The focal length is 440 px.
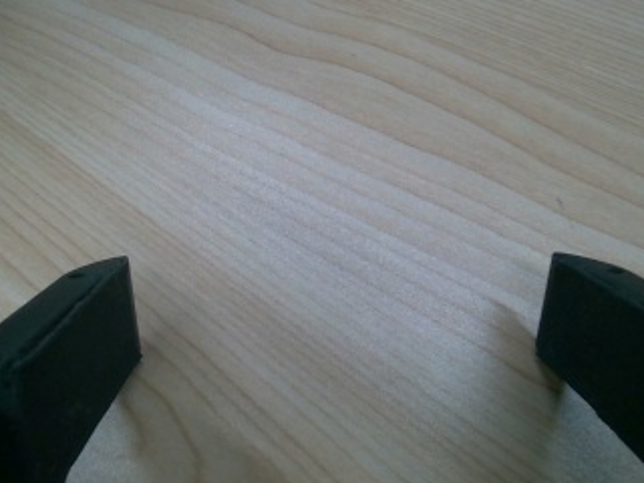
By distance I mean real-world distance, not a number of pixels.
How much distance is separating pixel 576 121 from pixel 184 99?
12.0 cm

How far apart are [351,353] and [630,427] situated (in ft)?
0.17

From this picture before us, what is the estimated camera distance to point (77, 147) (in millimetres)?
124

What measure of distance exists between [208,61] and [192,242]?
0.218ft

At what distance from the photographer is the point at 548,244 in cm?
11.5

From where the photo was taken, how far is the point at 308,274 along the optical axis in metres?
0.11

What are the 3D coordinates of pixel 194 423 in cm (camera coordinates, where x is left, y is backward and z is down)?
(2.8, -9.2, 3.9)

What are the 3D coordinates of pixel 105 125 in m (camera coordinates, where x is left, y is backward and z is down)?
(0.065, -0.128, -0.035)

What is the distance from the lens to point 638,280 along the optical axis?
0.08 m

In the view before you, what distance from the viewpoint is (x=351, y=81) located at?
139 mm

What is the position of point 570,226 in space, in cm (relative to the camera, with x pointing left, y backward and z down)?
(-6.5, -11.8, -0.4)

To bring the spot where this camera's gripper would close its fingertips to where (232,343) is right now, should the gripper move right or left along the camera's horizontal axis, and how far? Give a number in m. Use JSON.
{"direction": "left", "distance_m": 0.024}

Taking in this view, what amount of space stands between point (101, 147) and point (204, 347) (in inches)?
2.68

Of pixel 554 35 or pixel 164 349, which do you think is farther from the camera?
pixel 554 35

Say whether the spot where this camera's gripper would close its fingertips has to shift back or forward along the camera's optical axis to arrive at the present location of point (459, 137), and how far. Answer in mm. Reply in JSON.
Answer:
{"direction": "forward", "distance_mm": 18}

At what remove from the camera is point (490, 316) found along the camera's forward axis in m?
0.11

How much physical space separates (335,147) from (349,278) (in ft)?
0.13

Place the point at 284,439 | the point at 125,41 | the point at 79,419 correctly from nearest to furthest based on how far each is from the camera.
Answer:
the point at 79,419 < the point at 284,439 < the point at 125,41

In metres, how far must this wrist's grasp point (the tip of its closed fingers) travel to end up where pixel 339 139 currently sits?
0.04

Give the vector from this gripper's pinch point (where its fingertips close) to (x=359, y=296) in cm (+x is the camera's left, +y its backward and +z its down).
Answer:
(-0.6, 0.6, 0.5)

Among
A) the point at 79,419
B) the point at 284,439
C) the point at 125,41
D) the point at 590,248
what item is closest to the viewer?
the point at 79,419

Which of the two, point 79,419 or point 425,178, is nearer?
point 79,419

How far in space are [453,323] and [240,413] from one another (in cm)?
5.3

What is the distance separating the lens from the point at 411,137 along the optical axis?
0.13 metres

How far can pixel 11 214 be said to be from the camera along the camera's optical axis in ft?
0.37

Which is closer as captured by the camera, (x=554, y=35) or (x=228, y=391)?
(x=228, y=391)

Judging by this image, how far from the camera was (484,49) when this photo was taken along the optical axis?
0.486 ft
